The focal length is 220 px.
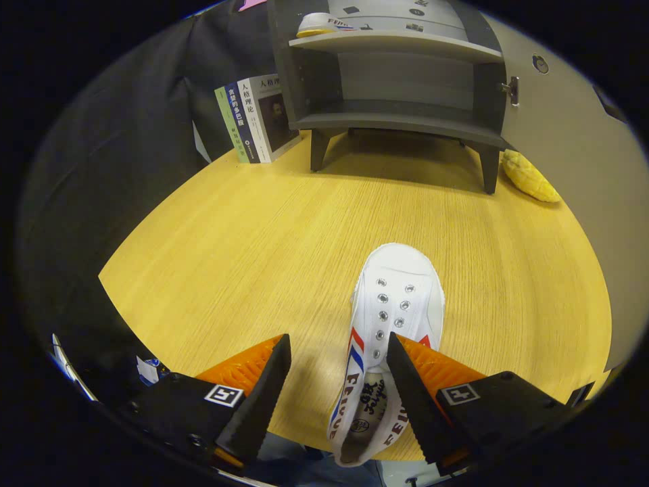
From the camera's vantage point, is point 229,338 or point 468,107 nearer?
point 229,338

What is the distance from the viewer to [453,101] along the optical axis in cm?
36.6

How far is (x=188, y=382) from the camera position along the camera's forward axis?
6.6 cm

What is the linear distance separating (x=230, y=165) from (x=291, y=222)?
0.354m

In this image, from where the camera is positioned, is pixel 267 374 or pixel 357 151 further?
pixel 357 151

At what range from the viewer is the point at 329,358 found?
180 mm

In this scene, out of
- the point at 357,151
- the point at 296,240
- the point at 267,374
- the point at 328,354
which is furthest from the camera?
the point at 357,151

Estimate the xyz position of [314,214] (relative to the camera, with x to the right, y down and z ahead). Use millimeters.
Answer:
(-14, -48, 317)

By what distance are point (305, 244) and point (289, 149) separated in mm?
354

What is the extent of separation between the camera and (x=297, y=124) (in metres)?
0.312

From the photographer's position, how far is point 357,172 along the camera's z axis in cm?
38.1

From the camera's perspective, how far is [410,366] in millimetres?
94

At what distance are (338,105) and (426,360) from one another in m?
0.500

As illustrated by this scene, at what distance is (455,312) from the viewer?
185 millimetres

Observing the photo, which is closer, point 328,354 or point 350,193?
point 328,354

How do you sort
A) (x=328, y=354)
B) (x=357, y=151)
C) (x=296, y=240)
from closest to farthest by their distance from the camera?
(x=328, y=354), (x=296, y=240), (x=357, y=151)

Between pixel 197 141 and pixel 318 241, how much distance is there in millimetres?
793

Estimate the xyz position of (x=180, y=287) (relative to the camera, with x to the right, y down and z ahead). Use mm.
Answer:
(-210, 68, 266)

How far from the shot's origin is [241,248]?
0.967 ft

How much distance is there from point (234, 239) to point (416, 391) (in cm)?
30.7

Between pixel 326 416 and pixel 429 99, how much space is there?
69.3 centimetres

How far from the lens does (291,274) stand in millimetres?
252

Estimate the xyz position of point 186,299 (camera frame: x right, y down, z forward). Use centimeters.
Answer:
(-18.8, 8.3, 24.9)
